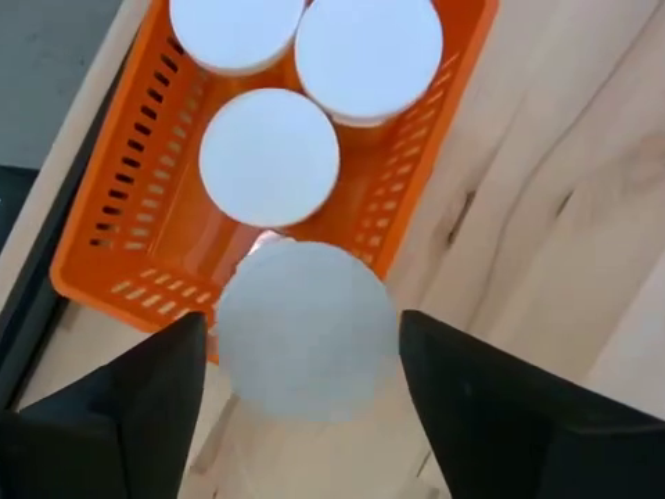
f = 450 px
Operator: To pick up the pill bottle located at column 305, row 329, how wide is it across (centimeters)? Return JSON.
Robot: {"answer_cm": 4.0}
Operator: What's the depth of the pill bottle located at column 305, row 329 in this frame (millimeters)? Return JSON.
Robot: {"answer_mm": 98}
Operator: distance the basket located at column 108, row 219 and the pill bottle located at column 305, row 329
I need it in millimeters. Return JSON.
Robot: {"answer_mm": 107}
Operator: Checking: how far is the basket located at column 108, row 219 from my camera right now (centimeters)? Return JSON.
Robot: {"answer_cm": 17.4}
